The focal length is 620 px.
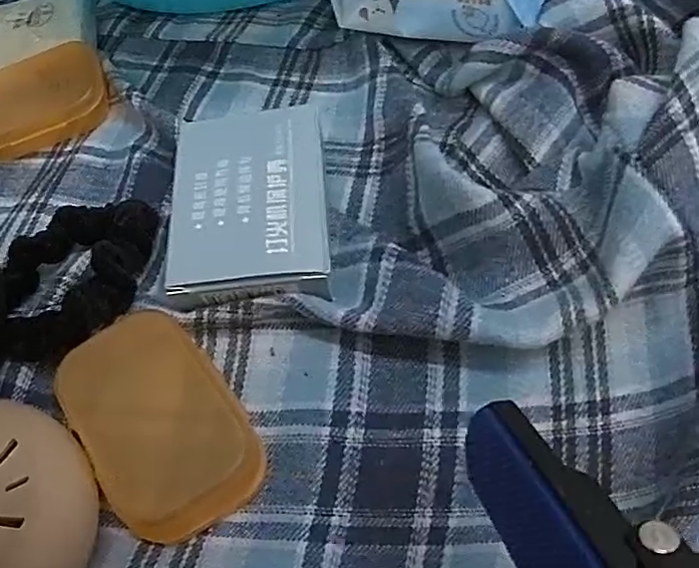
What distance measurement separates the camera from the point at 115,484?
0.135 m

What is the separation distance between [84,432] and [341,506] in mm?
67

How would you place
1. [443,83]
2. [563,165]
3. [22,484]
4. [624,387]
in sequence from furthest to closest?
[443,83], [563,165], [624,387], [22,484]

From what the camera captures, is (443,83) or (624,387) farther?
(443,83)

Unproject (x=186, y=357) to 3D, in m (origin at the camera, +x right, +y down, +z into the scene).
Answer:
(-0.041, 0.019, 0.153)

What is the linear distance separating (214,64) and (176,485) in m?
0.179

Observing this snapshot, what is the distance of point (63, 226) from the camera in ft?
0.620

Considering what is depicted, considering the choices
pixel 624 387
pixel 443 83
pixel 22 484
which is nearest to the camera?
pixel 22 484

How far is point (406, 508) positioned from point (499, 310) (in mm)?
56

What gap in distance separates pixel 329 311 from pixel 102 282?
0.224ft

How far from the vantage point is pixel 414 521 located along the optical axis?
0.144m

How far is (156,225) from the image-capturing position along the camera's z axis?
19.1cm

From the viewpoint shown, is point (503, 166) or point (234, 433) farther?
point (503, 166)

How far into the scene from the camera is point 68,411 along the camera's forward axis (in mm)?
145

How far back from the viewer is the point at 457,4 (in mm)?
197

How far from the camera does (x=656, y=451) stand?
0.467 ft

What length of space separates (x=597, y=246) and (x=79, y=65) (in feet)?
0.672

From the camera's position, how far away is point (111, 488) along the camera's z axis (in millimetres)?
135

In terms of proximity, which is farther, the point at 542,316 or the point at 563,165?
the point at 563,165

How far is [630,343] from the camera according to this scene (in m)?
0.158

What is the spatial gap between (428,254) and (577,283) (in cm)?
4.5

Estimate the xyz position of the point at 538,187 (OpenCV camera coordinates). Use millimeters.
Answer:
(57, -27, 177)

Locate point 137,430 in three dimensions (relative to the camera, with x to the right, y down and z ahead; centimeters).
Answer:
(-5.1, 3.7, 14.2)
